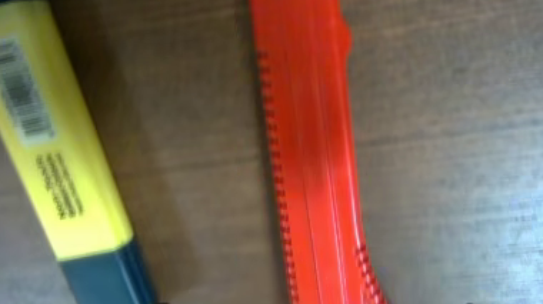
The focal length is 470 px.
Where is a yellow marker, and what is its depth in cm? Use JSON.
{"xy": [3, 24], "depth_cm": 12.3}
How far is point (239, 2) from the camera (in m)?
0.133
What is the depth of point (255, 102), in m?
0.142
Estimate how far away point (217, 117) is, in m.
0.144
